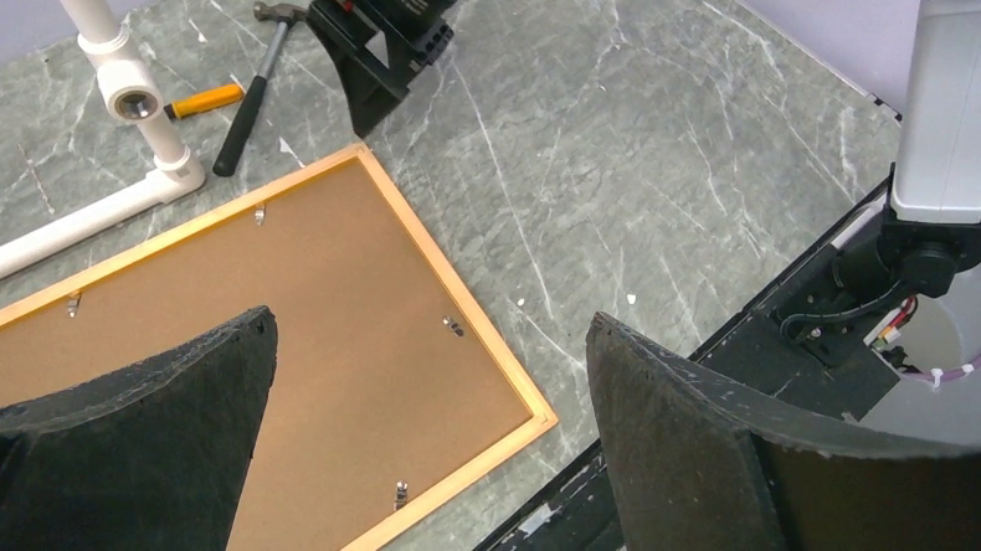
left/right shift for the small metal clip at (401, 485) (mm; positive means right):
-35
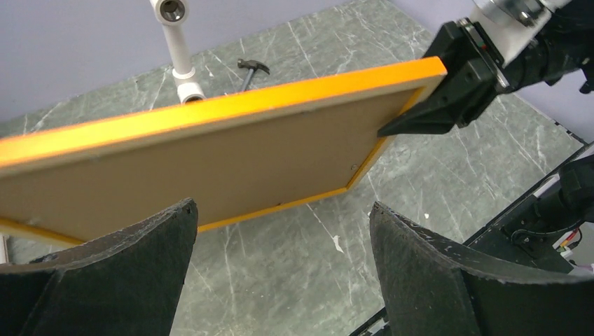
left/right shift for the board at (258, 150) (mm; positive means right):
-34
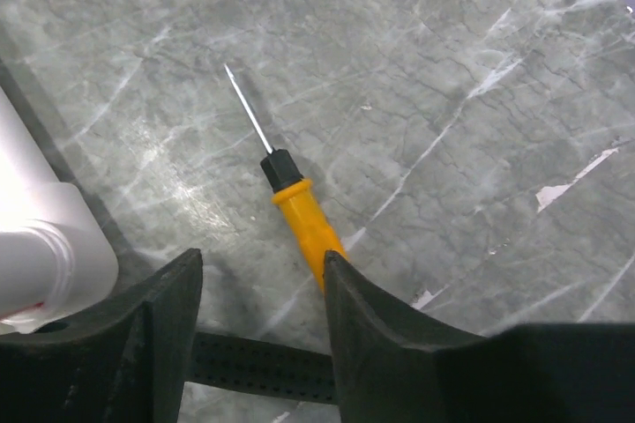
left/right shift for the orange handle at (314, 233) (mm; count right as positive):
21
